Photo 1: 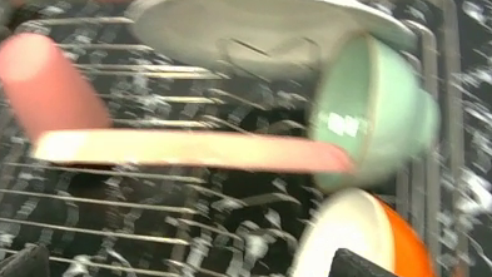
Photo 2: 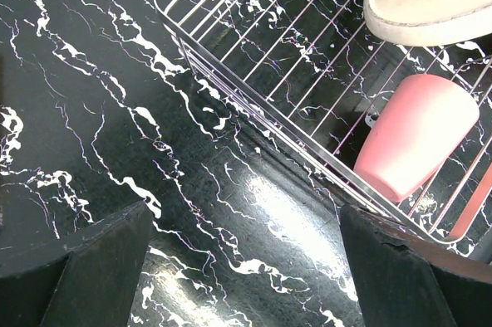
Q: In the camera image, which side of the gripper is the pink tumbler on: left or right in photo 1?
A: left
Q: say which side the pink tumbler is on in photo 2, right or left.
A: right
